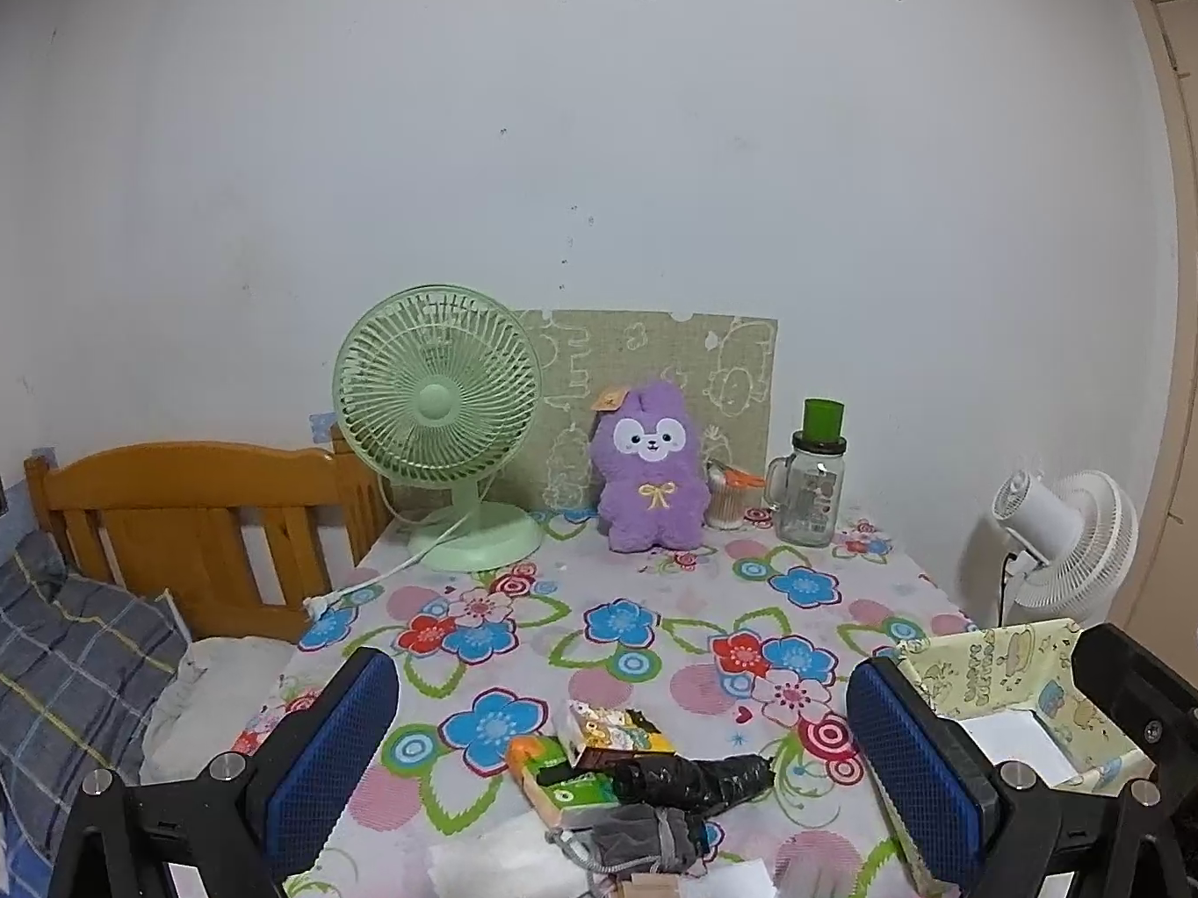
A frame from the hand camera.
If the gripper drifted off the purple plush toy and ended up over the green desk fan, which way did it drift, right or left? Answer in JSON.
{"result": "left"}
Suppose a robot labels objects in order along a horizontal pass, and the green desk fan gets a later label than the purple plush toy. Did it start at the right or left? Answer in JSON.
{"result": "right"}
